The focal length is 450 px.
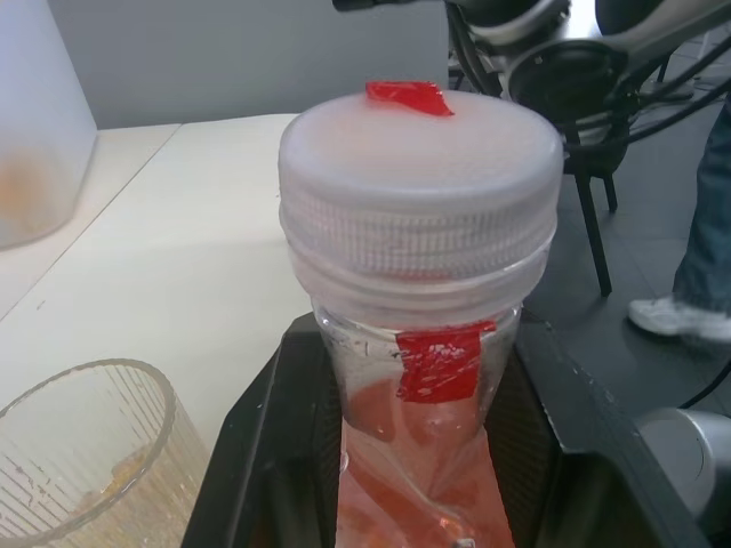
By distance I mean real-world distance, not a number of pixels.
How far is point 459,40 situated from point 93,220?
15.56 inches

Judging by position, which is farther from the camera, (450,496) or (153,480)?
(153,480)

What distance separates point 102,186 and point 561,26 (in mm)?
496

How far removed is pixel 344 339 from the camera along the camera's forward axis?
0.064 m

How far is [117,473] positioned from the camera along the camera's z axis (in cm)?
18.3

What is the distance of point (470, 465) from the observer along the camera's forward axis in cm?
7.9

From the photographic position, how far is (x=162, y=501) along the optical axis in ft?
0.483

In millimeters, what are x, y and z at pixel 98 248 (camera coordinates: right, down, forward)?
(-246, -20, 413)

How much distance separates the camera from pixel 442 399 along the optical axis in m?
0.064

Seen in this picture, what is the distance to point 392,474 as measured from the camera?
8.1 cm

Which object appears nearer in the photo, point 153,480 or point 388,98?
point 388,98

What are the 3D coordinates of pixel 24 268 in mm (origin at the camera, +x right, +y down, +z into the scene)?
(-301, 0, 395)

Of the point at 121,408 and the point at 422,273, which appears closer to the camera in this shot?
the point at 422,273

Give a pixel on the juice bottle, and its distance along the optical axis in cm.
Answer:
(426, 458), 7.4 cm

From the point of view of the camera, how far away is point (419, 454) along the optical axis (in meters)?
0.074

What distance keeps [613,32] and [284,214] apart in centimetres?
25.6

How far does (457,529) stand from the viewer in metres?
0.088

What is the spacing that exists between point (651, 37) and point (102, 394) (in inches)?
12.32
